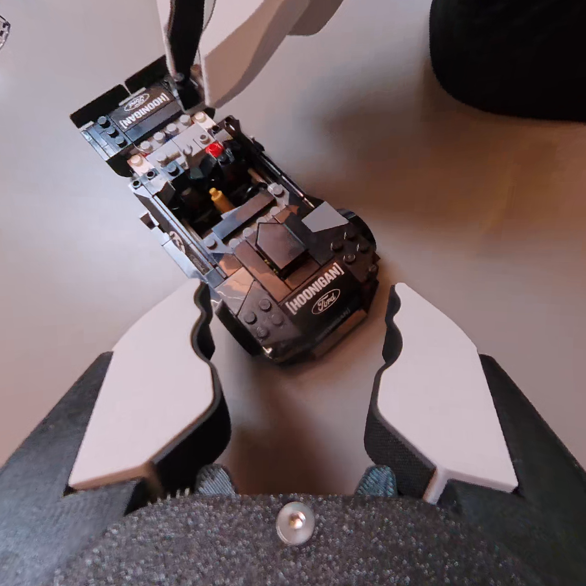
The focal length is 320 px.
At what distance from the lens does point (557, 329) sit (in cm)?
14.9

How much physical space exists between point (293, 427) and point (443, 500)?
0.091 meters

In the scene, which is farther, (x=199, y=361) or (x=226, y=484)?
(x=199, y=361)

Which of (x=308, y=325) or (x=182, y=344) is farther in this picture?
(x=308, y=325)

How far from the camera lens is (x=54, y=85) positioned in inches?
8.46

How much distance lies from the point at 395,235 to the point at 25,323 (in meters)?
0.197

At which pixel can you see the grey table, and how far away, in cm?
[496,254], 16.3 cm

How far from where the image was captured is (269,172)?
159mm

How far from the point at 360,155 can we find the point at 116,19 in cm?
20.0

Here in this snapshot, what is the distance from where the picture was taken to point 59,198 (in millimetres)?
188

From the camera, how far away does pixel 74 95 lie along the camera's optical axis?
21.2cm

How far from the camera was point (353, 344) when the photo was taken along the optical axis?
15.3 cm

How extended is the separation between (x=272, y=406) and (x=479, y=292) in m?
0.117

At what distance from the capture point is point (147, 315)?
102 mm

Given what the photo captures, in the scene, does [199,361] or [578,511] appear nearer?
[578,511]

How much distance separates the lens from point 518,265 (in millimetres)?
160

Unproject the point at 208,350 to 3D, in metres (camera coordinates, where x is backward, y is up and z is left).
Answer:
(-0.105, -0.019, 0.028)

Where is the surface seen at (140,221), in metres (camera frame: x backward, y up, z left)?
(-0.181, 0.040, 0.084)
